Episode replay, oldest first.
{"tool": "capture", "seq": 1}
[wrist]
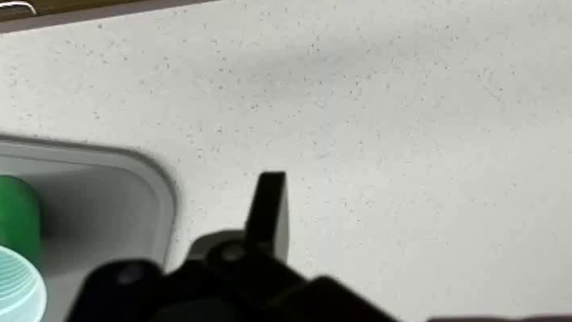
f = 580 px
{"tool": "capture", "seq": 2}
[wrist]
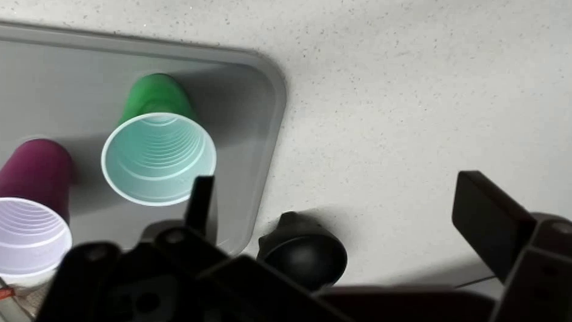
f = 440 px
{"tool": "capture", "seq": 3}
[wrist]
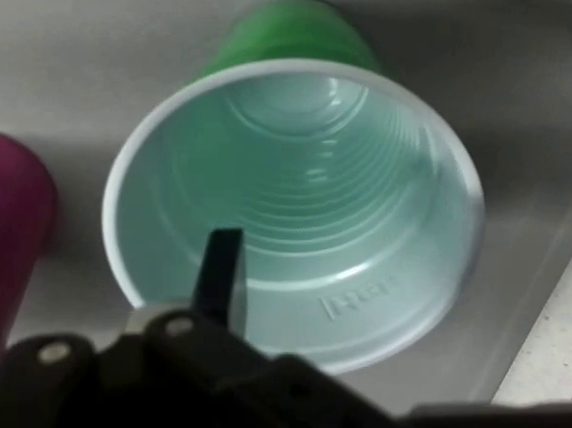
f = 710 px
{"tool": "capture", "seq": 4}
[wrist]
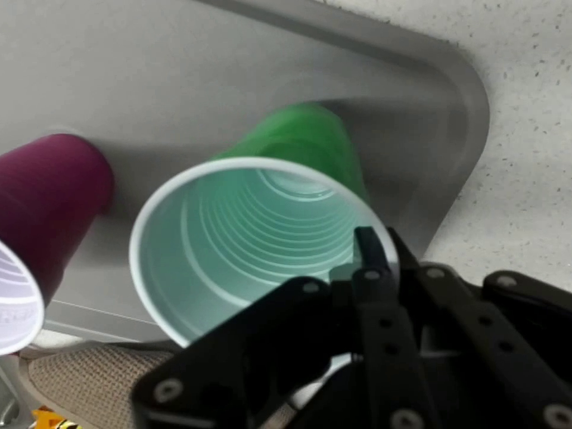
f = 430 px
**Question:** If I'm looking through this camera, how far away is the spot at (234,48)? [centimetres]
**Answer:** 25.2 cm.

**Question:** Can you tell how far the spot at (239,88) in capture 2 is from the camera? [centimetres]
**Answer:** 46.9 cm.

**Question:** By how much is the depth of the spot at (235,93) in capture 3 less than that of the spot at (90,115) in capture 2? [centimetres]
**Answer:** 16.8 cm.

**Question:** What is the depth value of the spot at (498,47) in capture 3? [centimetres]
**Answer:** 26.7 cm.

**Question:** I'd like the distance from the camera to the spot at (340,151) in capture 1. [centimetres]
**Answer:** 55.3 cm.

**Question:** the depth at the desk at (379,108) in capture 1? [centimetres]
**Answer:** 54.0 cm.

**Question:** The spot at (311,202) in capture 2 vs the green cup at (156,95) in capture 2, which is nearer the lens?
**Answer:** The green cup at (156,95) in capture 2.

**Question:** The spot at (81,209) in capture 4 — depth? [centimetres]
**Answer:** 25.8 cm.

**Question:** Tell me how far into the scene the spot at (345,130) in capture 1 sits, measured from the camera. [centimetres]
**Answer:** 54.3 cm.

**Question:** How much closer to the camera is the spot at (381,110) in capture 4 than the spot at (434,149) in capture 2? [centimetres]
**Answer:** 33.2 cm.

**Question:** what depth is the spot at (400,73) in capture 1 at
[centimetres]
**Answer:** 52.7 cm.

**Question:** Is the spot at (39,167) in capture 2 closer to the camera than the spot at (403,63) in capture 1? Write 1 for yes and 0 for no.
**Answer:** 1

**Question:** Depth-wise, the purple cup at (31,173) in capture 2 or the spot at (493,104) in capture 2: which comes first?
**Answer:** The purple cup at (31,173) in capture 2.

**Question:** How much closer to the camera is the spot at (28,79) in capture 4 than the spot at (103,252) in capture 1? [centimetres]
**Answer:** 27.2 cm.

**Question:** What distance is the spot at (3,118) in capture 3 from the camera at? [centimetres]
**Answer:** 29.0 cm.

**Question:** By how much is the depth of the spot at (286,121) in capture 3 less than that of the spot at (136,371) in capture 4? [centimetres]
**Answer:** 6.6 cm.

